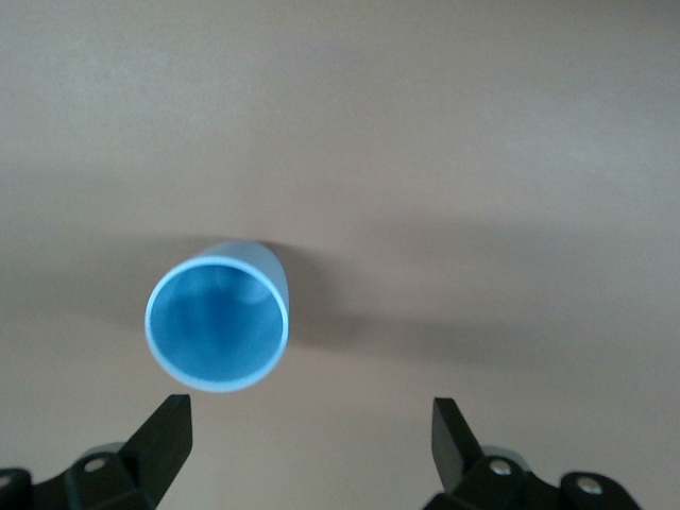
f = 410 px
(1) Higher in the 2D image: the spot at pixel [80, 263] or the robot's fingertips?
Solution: The spot at pixel [80, 263].
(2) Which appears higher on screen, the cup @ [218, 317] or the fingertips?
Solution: The cup @ [218, 317].
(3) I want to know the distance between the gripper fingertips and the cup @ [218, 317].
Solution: 160mm.
